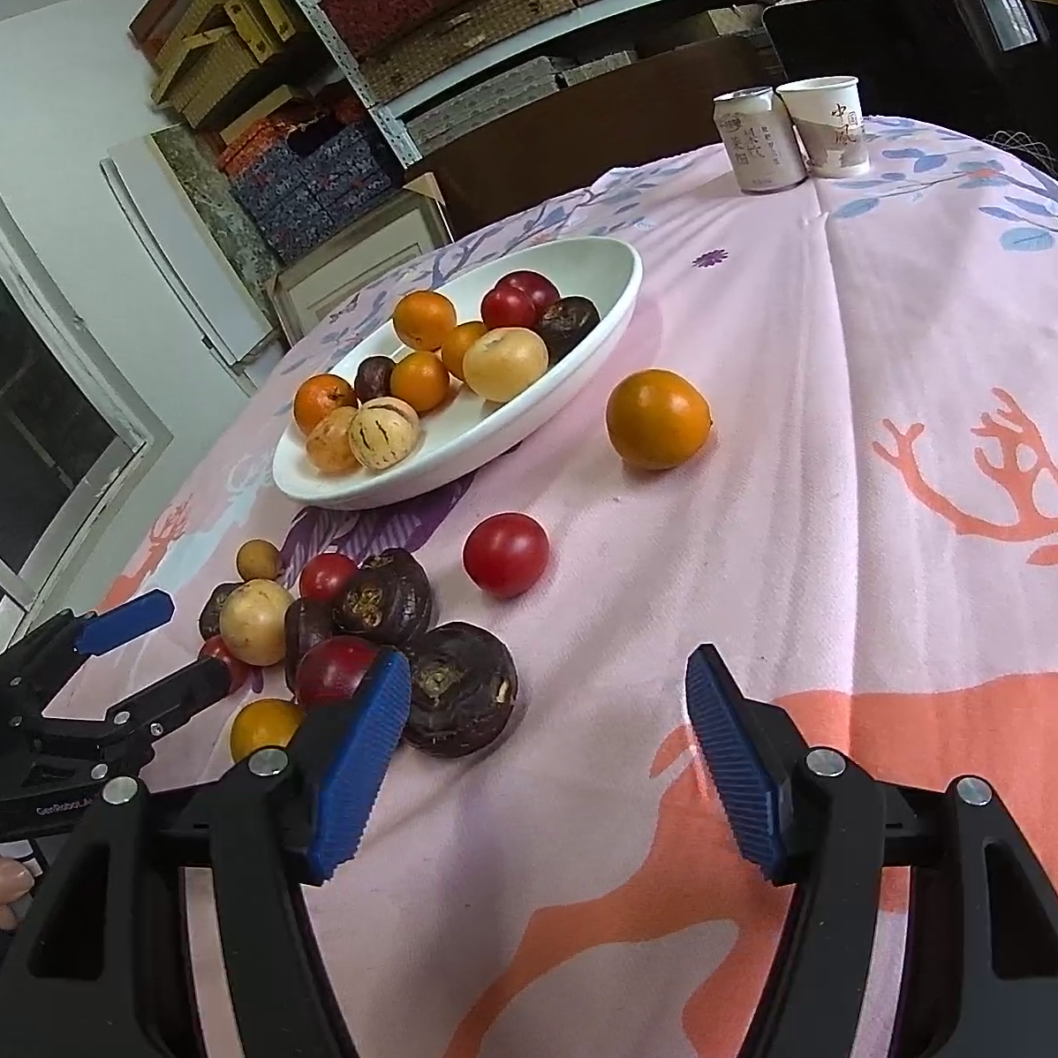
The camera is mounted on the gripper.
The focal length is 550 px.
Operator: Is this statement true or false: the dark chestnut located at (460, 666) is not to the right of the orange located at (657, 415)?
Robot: true
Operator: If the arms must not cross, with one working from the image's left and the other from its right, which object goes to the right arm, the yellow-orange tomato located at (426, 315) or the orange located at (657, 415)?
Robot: the orange
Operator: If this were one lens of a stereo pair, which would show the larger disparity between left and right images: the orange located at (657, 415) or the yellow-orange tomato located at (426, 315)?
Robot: the orange
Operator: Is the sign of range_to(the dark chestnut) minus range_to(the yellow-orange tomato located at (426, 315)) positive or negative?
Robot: negative
